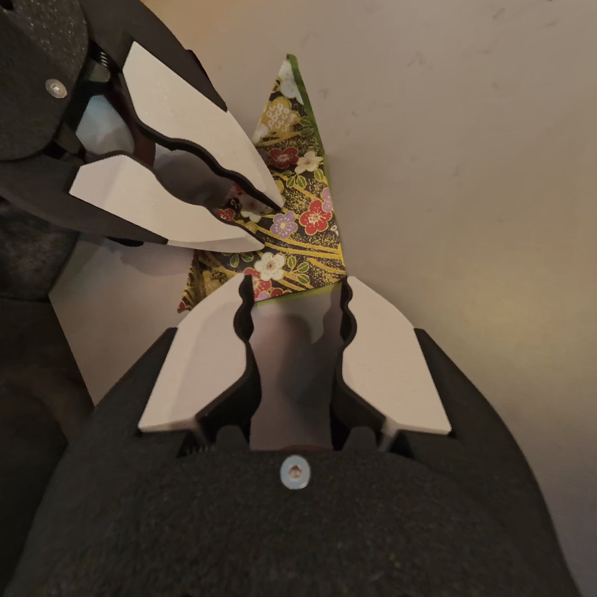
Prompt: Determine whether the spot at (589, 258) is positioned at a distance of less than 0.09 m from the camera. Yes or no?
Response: no

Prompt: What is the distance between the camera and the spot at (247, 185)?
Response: 0.140 m

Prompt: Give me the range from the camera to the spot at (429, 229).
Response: 0.137 m

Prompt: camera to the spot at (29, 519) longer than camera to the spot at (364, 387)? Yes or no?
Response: yes

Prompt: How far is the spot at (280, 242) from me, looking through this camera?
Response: 0.163 m

